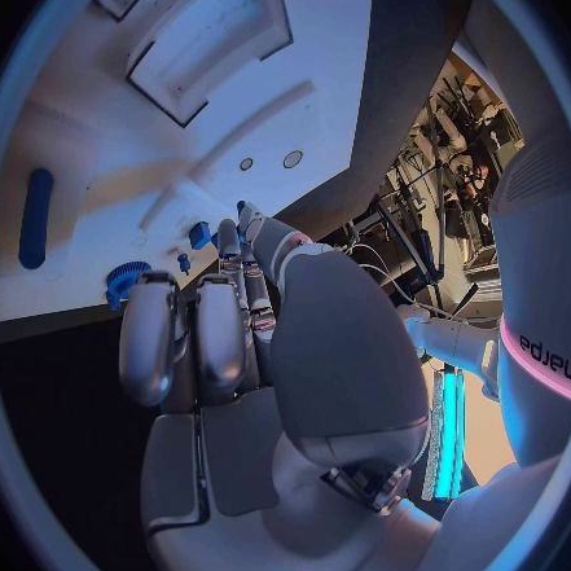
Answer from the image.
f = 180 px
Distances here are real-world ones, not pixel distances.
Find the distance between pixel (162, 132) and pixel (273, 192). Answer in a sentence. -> distance from pixel (162, 132) to pixel (273, 192) is roughly 14.7 cm
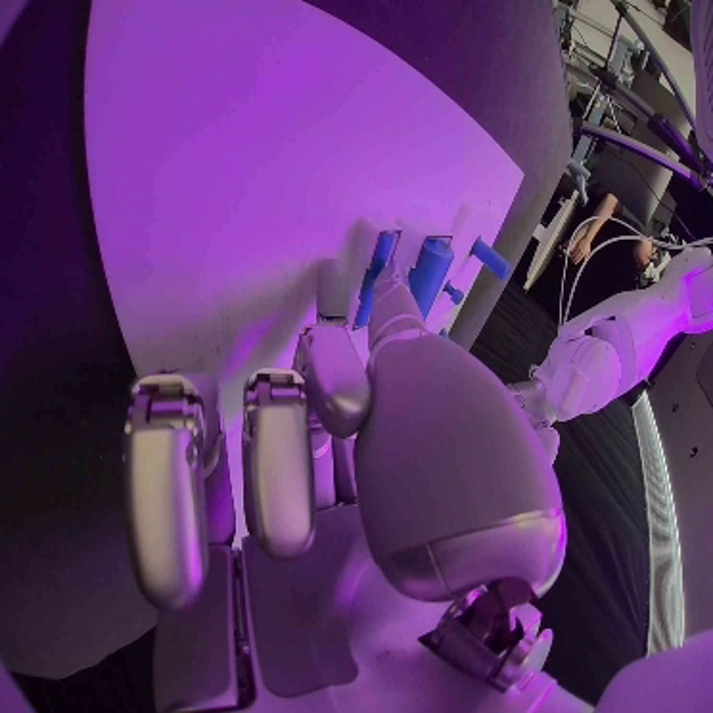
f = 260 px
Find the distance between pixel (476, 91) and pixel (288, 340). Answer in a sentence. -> distance from pixel (476, 91) to pixel (288, 340) is roughly 17.9 cm
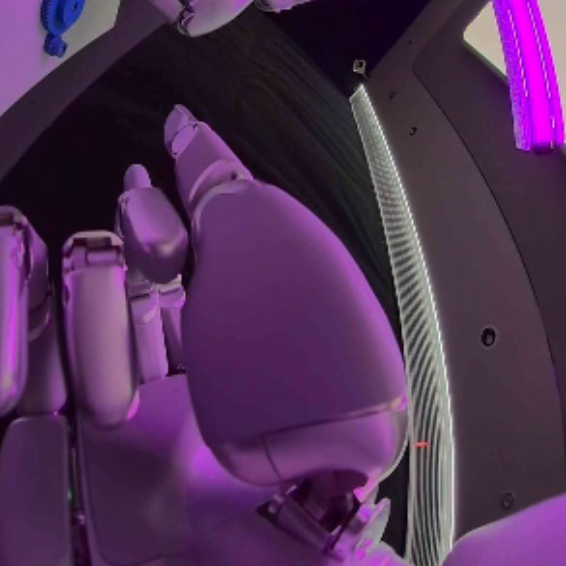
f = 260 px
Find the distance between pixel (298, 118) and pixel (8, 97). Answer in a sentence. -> distance from pixel (298, 118) to pixel (8, 97) is roughly 162.8 cm
